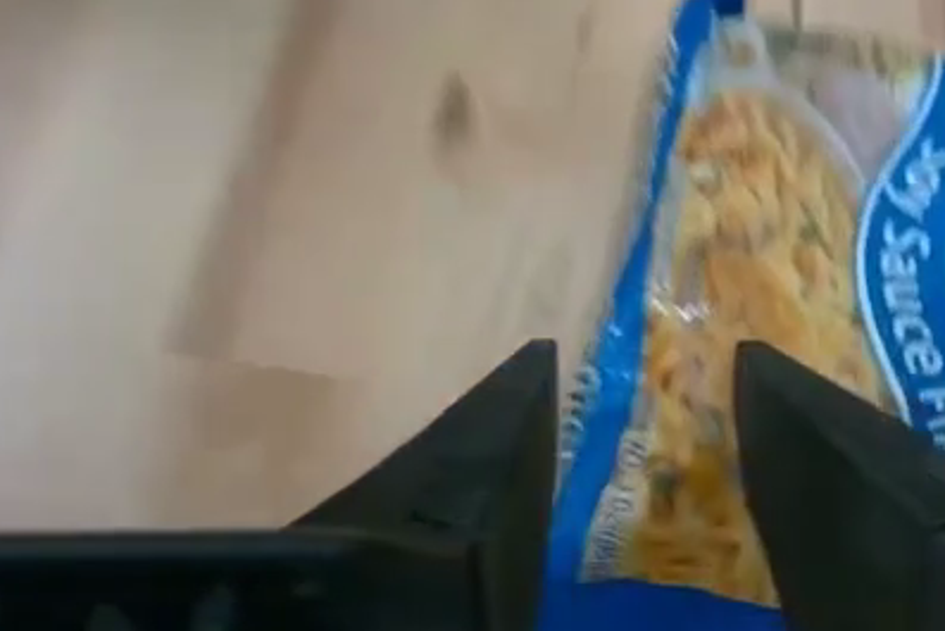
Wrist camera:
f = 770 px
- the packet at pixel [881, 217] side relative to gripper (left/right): right
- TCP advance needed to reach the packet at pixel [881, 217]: 42mm
